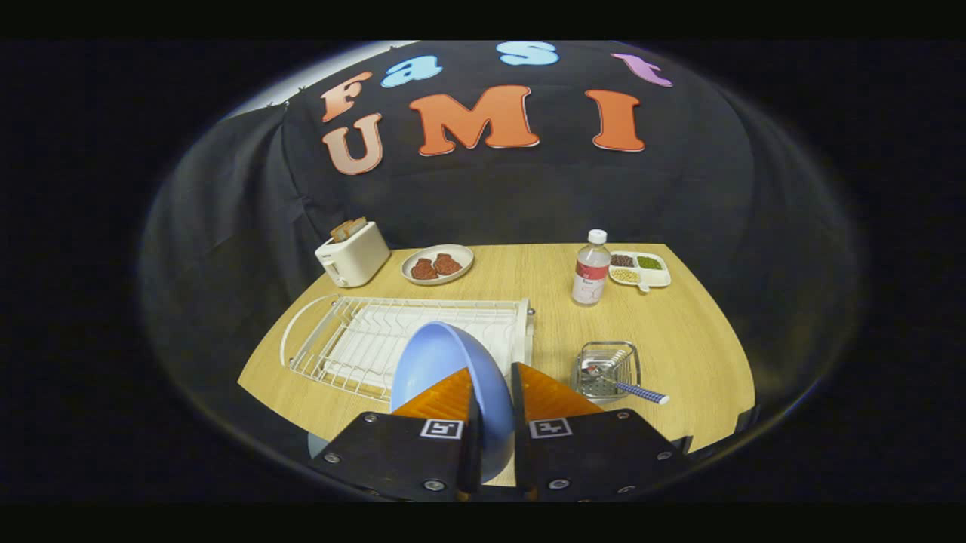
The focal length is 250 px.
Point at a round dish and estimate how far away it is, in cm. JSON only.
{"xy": [457, 251], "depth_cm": 67.3}
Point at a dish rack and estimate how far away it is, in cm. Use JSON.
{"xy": [347, 357], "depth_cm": 41.2}
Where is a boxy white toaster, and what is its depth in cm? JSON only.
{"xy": [353, 259], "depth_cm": 55.4}
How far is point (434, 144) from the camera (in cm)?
54.3
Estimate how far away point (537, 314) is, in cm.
47.8
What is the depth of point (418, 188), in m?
0.65
